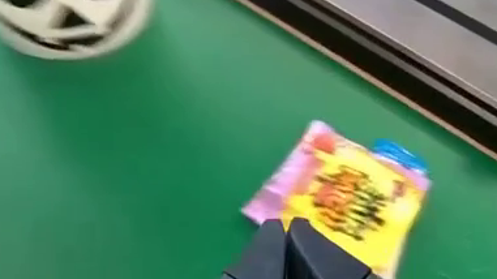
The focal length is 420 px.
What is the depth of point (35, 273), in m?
0.212
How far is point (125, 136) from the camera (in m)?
0.254
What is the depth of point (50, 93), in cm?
26.3
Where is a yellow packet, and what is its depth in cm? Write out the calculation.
Location: (347, 190)
Opposite edges: (280, 167), (411, 225)
Size in pixels = √((411 − 280)² + (225 − 167)²) = 143 px
Physical size ≈ 7.8 cm
Distance from the camera = focal length × physical size / size in pixels = 420 × 7.8 / 143 = 22.9 cm
